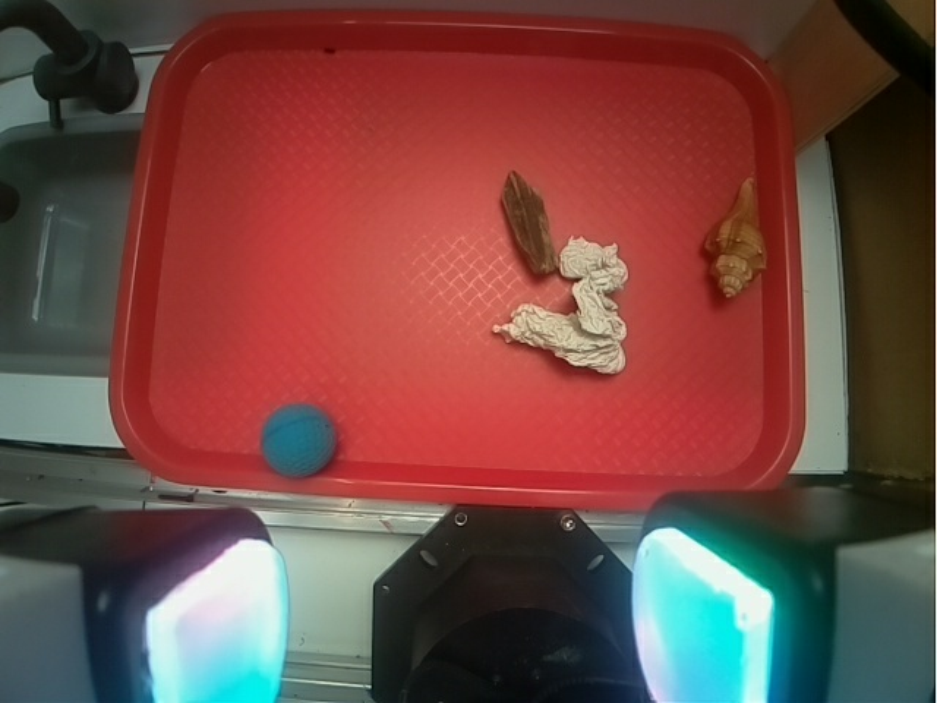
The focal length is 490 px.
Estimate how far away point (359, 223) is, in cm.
30.4
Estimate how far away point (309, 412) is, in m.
0.271
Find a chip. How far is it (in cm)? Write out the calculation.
Pixel: (527, 223)
Opposite edges: (513, 172), (544, 276)
Apparent size = sqrt((544 - 513)^2 + (276 - 172)^2) = 109 px
Physical size: about 6.7 cm
Distance = focal length * physical size / apparent size = 490 * 6.7 / 109 = 30.1 cm
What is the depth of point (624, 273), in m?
0.269
